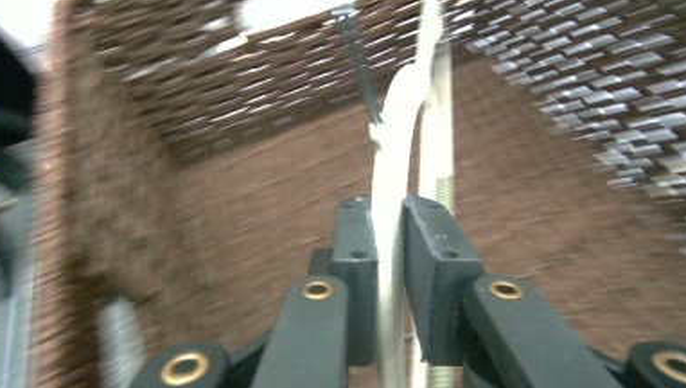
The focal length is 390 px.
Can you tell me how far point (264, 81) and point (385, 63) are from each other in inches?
3.66

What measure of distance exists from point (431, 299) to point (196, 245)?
205 millimetres

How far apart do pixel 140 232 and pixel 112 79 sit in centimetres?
10.0

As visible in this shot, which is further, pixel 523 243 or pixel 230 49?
pixel 230 49

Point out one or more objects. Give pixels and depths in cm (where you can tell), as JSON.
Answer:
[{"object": "thin hanger", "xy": [397, 121]}, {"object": "woven basket floor", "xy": [245, 193], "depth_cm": 27.0}]

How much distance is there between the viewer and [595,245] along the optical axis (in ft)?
0.69

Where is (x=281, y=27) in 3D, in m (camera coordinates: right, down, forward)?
(-0.039, -0.107, 0.253)

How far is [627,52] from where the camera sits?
0.20 m

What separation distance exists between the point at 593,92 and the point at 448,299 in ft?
0.70

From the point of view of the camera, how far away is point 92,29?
0.683ft

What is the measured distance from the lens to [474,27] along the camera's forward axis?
29.8cm

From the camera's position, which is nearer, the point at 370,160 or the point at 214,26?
the point at 214,26

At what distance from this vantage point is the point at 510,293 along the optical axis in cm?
7.0

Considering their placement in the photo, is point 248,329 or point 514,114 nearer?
point 248,329

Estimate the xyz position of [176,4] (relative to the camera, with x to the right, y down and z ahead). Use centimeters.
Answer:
(-9.1, -10.4, 21.7)

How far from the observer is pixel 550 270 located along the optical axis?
20.8cm

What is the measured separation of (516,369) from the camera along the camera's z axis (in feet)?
0.17

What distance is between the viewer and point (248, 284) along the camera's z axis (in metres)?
0.23
